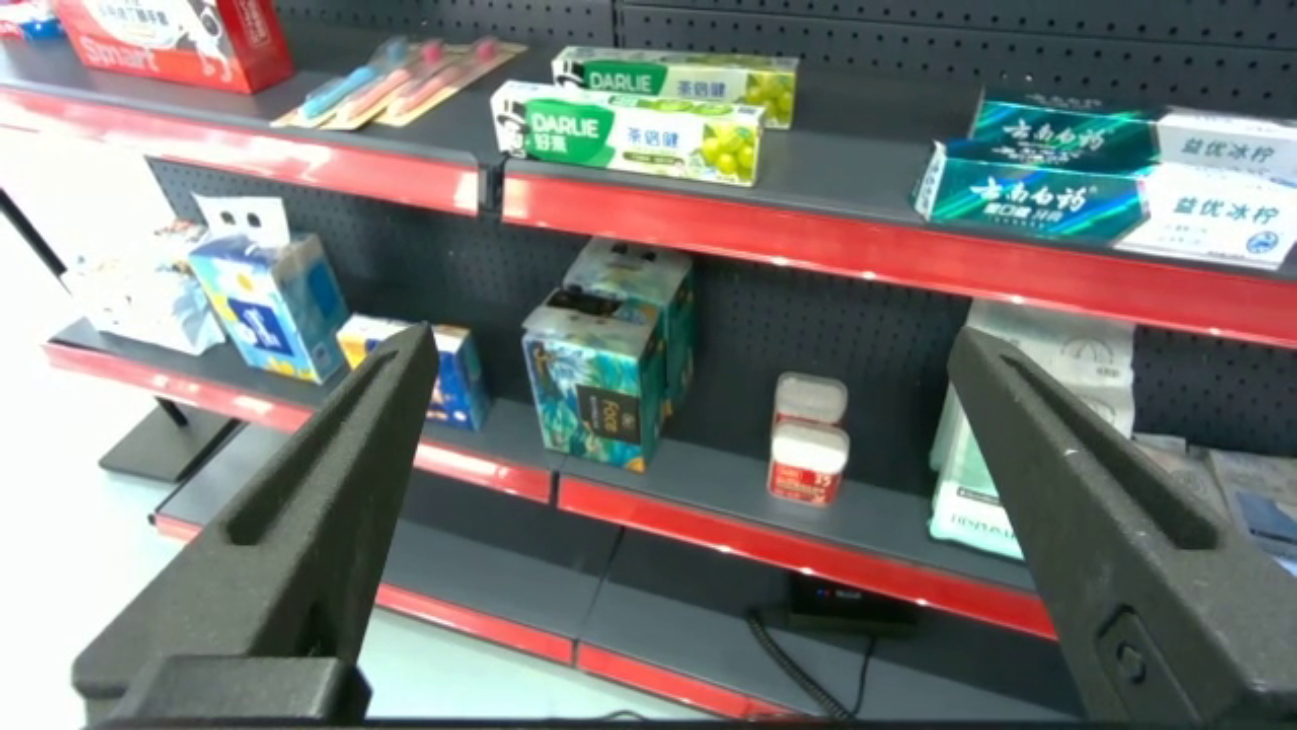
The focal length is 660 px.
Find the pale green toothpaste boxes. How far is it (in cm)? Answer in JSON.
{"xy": [631, 132], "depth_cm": 50.2}
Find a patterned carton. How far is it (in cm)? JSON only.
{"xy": [606, 349], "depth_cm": 67.2}
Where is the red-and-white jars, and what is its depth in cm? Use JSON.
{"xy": [805, 439], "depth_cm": 73.0}
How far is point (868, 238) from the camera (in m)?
0.470
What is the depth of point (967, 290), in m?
0.461
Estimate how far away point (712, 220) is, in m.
0.496
